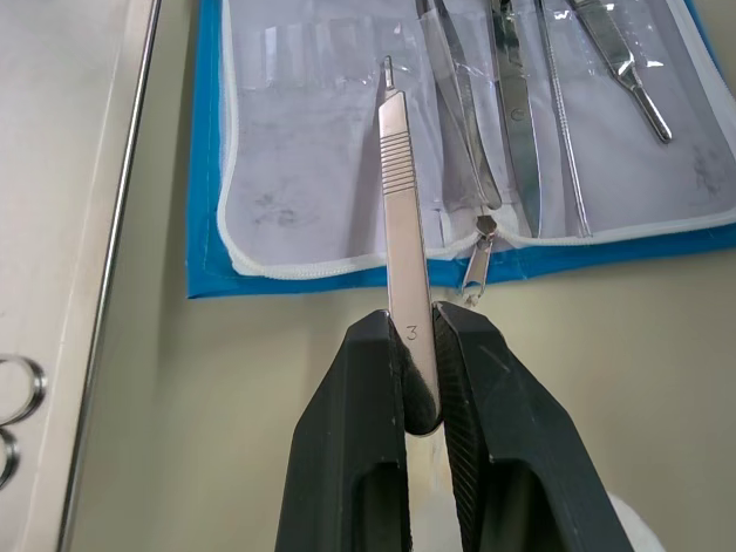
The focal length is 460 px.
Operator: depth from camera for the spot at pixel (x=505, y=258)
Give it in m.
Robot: 0.138
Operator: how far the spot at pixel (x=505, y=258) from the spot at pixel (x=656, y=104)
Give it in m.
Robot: 0.074
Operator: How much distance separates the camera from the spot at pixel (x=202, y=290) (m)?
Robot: 0.135
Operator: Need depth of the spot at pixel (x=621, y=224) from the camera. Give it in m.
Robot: 0.136
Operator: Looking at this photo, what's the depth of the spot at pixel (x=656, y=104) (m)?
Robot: 0.149
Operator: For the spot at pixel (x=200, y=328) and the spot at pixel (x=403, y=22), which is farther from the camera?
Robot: spot at pixel (x=403, y=22)
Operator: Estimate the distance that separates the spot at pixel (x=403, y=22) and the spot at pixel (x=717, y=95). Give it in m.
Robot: 0.108
